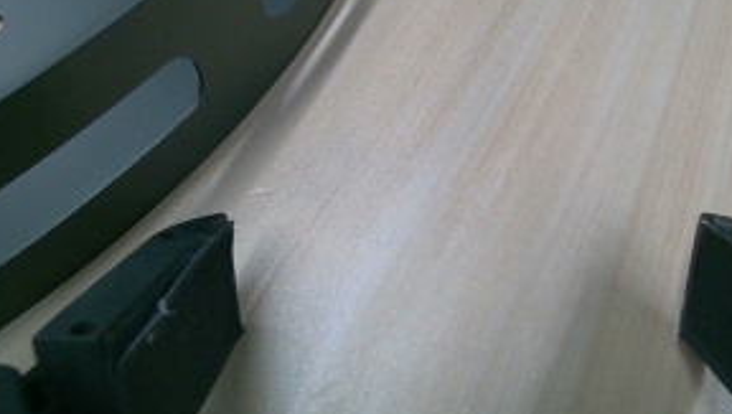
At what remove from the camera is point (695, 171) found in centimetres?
11.7

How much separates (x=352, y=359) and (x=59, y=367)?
0.05 m

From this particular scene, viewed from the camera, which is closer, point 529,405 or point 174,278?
point 174,278

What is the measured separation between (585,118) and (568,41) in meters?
0.02

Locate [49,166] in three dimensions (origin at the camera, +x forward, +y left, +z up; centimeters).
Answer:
(12.2, 6.7, 0.9)

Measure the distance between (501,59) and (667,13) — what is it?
0.05m

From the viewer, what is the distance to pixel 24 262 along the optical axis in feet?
0.34

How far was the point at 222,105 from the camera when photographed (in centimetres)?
11.9

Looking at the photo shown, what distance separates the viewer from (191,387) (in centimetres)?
7.6

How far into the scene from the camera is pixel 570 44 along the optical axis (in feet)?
0.44

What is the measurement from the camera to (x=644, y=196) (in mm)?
115

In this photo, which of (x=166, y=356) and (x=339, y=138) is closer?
(x=166, y=356)

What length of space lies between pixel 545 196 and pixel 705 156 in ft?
0.13

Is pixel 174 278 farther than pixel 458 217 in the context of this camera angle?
No

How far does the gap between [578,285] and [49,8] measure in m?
0.14

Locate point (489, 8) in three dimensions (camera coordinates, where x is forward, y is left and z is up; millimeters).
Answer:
(142, -32, 52)

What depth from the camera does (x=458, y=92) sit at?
0.13m

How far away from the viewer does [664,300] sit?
0.10 meters

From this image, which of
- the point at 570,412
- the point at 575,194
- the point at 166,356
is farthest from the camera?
the point at 575,194

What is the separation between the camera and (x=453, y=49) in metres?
0.14

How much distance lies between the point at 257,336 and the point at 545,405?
0.177ft

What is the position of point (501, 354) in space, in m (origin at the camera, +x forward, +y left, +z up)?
(0.101, -0.025, -0.027)

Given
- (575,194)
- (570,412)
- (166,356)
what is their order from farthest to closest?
1. (575,194)
2. (570,412)
3. (166,356)
